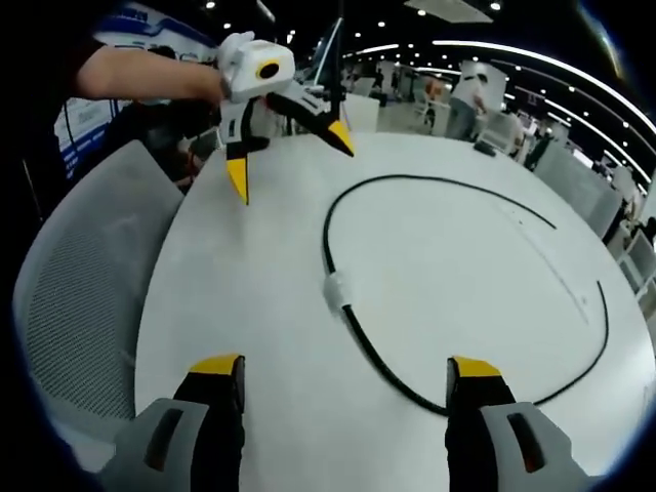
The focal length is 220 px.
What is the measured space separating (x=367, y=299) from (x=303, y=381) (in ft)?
0.30

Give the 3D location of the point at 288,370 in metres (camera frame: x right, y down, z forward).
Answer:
(-0.036, 0.088, 0.145)

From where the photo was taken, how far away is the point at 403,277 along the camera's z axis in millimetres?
213

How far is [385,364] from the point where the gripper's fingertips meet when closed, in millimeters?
48

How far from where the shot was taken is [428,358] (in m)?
0.15

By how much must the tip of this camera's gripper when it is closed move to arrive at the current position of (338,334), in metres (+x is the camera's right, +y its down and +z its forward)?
(-0.002, 0.004, 0.043)

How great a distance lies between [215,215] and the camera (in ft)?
0.93

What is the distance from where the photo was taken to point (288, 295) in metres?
0.20

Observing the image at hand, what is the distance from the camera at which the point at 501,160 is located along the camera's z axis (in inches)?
24.26

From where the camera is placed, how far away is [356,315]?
0.598 ft

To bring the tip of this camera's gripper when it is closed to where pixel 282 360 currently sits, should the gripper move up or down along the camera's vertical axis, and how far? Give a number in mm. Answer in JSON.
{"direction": "down", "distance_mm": 21}

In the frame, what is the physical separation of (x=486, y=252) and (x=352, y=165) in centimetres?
29.4

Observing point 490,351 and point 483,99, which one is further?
point 483,99

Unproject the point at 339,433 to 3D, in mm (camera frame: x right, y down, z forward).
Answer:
(3, 123, 112)

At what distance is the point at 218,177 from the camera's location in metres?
0.38

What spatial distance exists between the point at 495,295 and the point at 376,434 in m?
0.19

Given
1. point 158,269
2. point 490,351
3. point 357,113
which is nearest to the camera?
point 490,351

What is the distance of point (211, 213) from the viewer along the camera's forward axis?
11.32 inches

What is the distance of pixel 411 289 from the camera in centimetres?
20.2

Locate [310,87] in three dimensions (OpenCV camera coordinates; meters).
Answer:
(-0.072, -0.463, 0.469)

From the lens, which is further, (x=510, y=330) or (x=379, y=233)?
(x=379, y=233)

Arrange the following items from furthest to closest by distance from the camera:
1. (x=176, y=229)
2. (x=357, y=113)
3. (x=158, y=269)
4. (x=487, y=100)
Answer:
(x=487, y=100), (x=357, y=113), (x=176, y=229), (x=158, y=269)

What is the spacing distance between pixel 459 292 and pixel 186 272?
0.30 m

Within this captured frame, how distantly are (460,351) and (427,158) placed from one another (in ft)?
1.56

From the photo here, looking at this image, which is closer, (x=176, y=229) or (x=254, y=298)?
(x=254, y=298)

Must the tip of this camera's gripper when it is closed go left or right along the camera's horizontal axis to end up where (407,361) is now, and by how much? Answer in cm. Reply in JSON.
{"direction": "right", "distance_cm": 5.3}
